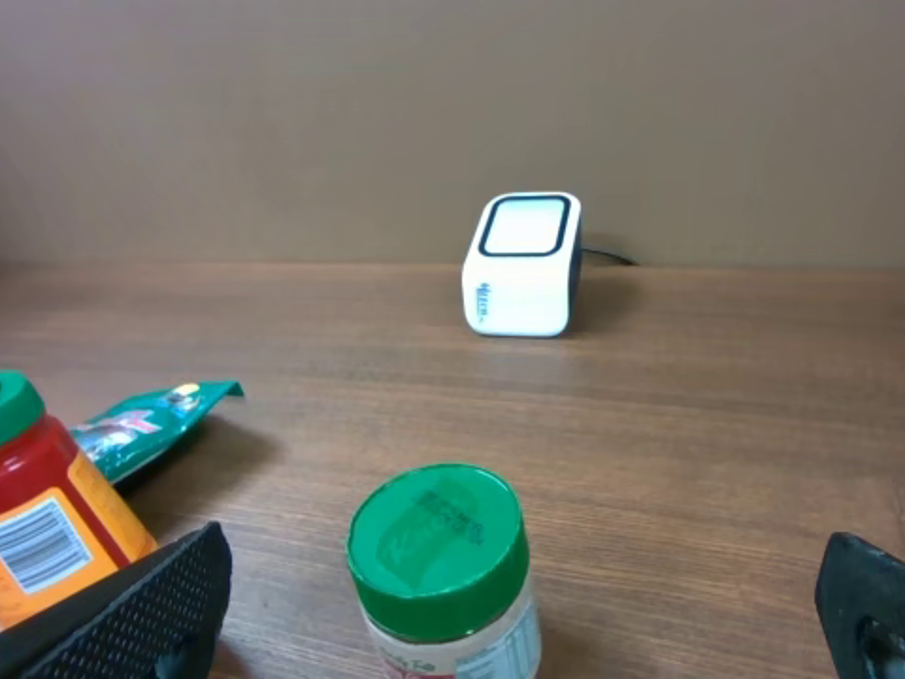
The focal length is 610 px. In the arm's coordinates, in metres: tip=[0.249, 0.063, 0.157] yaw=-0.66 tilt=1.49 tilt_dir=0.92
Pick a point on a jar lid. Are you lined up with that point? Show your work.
Jar lid: pixel (436, 547)
Spot straight below the gripper: below the image
Error right in the image: about -0.040 m
Error up in the image: about 0.086 m
Image right, in the arm's axes = (cos(yaw), sin(yaw)) = (cos(-0.66), sin(-0.66)) = (0.790, -0.613)
Image up, in the arm's axes = (-sin(yaw), cos(yaw)) = (0.613, 0.790)
Move = error right * image right + error up * image up = -0.040 * (0.790, -0.613) + 0.086 * (0.613, 0.790) = (0.021, 0.092) m
Goal = tip + move = (0.249, 0.063) + (0.021, 0.092) = (0.270, 0.155) m
Distance to move = sqrt(0.021^2 + 0.092^2) = 0.094 m
Lined up (within 0.02 m)? 0.094 >= 0.02, so no
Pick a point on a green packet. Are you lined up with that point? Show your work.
Green packet: pixel (125, 436)
Spot straight below the gripper: below the image
Error right in the image: about -0.258 m
Error up in the image: about 0.225 m
Image right, in the arm's axes = (cos(yaw), sin(yaw)) = (cos(-0.66), sin(-0.66)) = (0.790, -0.613)
Image up, in the arm's axes = (-sin(yaw), cos(yaw)) = (0.613, 0.790)
Move = error right * image right + error up * image up = -0.258 * (0.790, -0.613) + 0.225 * (0.613, 0.790) = (-0.066, 0.336) m
Goal = tip + move = (0.249, 0.063) + (-0.066, 0.336) = (0.183, 0.399) m
Distance to move = sqrt((-0.066)^2 + 0.336^2) = 0.342 m
Lined up (within 0.02 m)? 0.342 >= 0.02, so no
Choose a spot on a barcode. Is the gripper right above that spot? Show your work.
Barcode: pixel (36, 546)
Spot straight below the gripper: below the image
Error right in the image: about -0.213 m
Error up in the image: about 0.110 m
Image right, in the arm's axes = (cos(yaw), sin(yaw)) = (cos(-0.66), sin(-0.66)) = (0.790, -0.613)
Image up, in the arm's axes = (-sin(yaw), cos(yaw)) = (0.613, 0.790)
Move = error right * image right + error up * image up = -0.213 * (0.790, -0.613) + 0.110 * (0.613, 0.790) = (-0.101, 0.217) m
Goal = tip + move = (0.249, 0.063) + (-0.101, 0.217) = (0.148, 0.280) m
Distance to move = sqrt((-0.101)^2 + 0.217^2) = 0.239 m
Lined up (within 0.02 m)? 0.239 >= 0.02, so no
